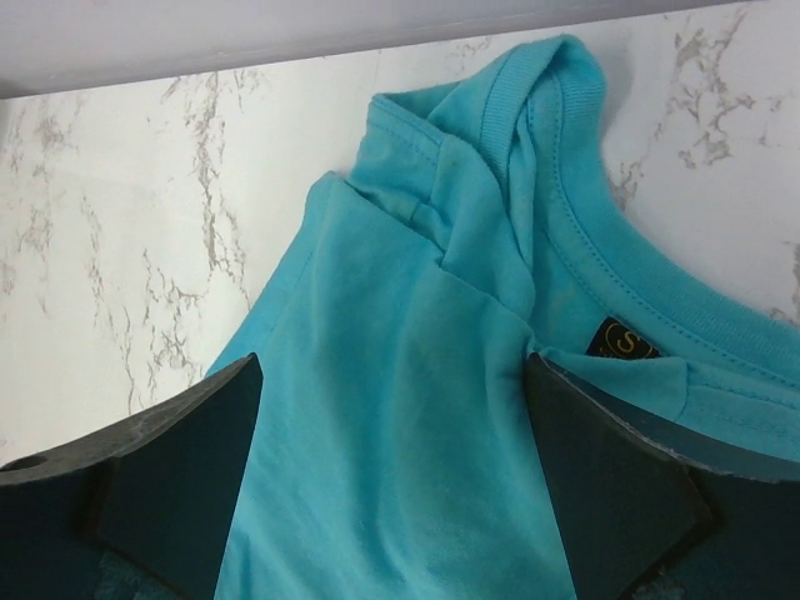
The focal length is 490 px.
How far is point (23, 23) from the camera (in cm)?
25.7
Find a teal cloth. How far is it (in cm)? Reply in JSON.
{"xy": [473, 246], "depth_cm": 15.4}
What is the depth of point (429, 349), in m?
0.15
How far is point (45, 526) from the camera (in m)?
0.06
